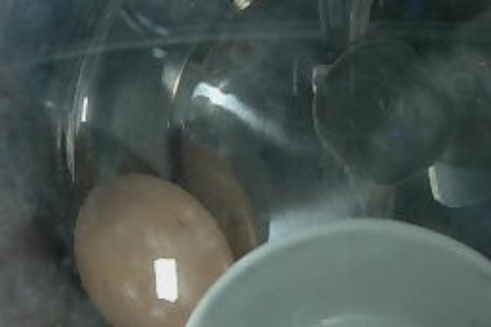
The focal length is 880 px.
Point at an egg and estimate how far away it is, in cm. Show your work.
Location: (153, 250)
Edge pixels: (102, 312), (185, 191)
Apparent size = sqrt((185 - 102)^2 + (312 - 191)^2) = 147 px
True size ≈ 4.2 cm
Distance = focal length * true size / apparent size = 880 * 4.2 / 147 = 25.1 cm
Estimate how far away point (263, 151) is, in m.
0.291
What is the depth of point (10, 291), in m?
0.230
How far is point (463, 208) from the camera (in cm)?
28.6
